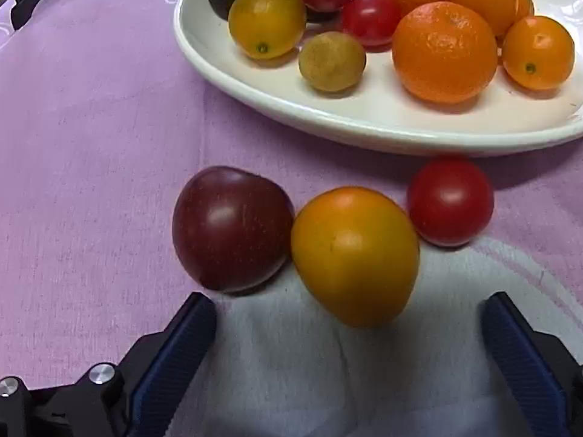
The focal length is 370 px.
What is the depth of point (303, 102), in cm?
15.5
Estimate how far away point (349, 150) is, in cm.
15.1
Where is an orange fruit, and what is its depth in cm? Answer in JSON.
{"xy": [445, 50], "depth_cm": 13.3}
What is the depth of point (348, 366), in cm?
10.6
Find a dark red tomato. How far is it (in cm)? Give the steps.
Location: (448, 197)
Edge pixels: (422, 168), (476, 233)
Span in pixels = sqrt((476 - 422)^2 + (233 - 168)^2) = 85 px
Physical span ≈ 2.8 cm
Depth = focal length * physical span / span in pixels = 370 * 2.8 / 85 = 12.2 cm
